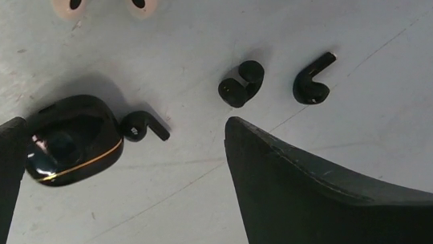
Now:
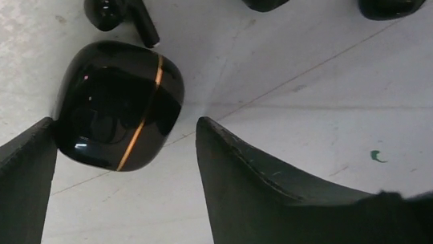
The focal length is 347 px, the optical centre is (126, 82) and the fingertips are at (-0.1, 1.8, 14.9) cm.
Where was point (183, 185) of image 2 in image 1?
[191, 216]
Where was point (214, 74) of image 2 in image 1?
[208, 142]
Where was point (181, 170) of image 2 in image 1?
[190, 205]
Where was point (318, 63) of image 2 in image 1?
[275, 126]
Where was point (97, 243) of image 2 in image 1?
out of view
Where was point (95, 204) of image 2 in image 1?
[127, 239]
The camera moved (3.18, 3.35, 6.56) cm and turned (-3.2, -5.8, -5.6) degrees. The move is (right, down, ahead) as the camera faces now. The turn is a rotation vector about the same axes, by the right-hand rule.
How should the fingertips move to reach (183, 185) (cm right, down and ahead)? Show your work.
Same point in image 1: (191, 216)
Lens distortion: small
Corrected for the turn = (191, 216) rotated by (3.2, 5.8, 5.6) degrees = (214, 204)
Disparity in x = 214 - 183 = 31 px
Pixels from centre = 214 - 126 = 88 px
Depth = (focal length * move right - pixels from centre * move ahead) / disparity = (347 * 3.18 - 88 * 6.56) / 31 = (1103.46 - 577.28) / 31 = 526.18 / 31 = 17.0 cm
Right of the camera = (x - centre x) * depth / focal length = (183 - 126) * 17.0 / 347 = 2.8 cm
Down from the camera = (y - centre y) * depth / focal length = (185 - 82) * 17.0 / 347 = 5.0 cm
From the fingertips = (right, down, depth) - fingertips = (2.8, 5.0, 17.0) - (-0.1, 1.8, 14.9) = (2.9, 3.2, 2.1) cm
If I closed now, would that point be between the fingertips? no
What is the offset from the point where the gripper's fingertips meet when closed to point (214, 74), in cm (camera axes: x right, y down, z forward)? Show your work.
Same point in image 1: (208, 142)
Lens distortion: small
Corrected for the turn = (208, 142) rotated by (3.2, 5.8, 5.6) degrees = (240, 133)
Disparity in y = 133 - 74 = 59 px
Pixels from centre = 133 - 82 = 51 px
Depth = (focal length * move down - pixels from centre * move ahead) / disparity = (347 * 3.35 - 51 * 6.56) / 59 = (1162.45 - 334.56) / 59 = 827.89 / 59 = 14.0 cm
Right of the camera = (x - centre x) * depth / focal length = (214 - 126) * 14.0 / 347 = 3.6 cm
Down from the camera = (y - centre y) * depth / focal length = (74 - 82) * 14.0 / 347 = -0.3 cm
From the fingertips = (right, down, depth) - fingertips = (3.6, -0.3, 14.0) - (-0.1, 1.8, 14.9) = (3.7, -2.1, -0.9) cm
If I closed now, would that point be between the fingertips? no
